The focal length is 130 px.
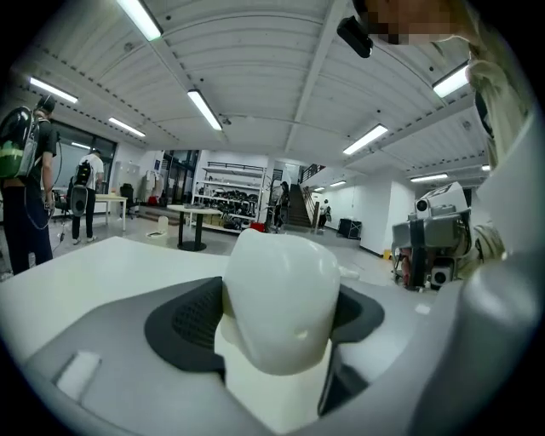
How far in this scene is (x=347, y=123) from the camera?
6.661 ft

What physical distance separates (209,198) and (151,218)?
237.1cm

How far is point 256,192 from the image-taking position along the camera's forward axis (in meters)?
3.827

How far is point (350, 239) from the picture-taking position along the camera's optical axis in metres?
4.210

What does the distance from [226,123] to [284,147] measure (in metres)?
2.154

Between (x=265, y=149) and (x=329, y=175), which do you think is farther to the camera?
(x=329, y=175)

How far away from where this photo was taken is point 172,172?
5656mm

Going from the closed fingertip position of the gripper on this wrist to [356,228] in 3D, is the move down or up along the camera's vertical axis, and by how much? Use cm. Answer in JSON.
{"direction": "down", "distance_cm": 40.4}

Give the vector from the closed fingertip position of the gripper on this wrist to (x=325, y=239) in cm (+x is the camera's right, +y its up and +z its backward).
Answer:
(183.8, -73.9, -404.2)

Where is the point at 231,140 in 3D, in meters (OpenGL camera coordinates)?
(-1.297, 2.442, -3.706)

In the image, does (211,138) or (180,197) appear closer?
(211,138)

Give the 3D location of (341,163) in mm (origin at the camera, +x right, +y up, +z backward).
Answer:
(2340, 1773, -3851)

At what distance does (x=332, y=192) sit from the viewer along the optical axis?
20.778 ft

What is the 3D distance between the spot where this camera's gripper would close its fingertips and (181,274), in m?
0.394

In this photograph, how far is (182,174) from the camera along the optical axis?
6355mm

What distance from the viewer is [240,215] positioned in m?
3.580

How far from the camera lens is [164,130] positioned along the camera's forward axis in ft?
9.317

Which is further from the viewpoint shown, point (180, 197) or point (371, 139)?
point (180, 197)

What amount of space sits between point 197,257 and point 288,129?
3245 millimetres

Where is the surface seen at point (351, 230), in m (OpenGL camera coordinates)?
(2.939, -0.512, -4.290)

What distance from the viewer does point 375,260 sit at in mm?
2981

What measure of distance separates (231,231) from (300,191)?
4.290m

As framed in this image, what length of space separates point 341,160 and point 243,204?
3.483 meters

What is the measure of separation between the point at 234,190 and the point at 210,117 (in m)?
2.096

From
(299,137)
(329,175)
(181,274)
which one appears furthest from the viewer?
(329,175)

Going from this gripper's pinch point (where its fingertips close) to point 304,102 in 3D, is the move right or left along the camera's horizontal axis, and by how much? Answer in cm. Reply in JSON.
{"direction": "right", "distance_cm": 52.2}

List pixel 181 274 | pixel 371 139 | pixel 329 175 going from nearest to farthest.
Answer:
pixel 181 274 < pixel 371 139 < pixel 329 175
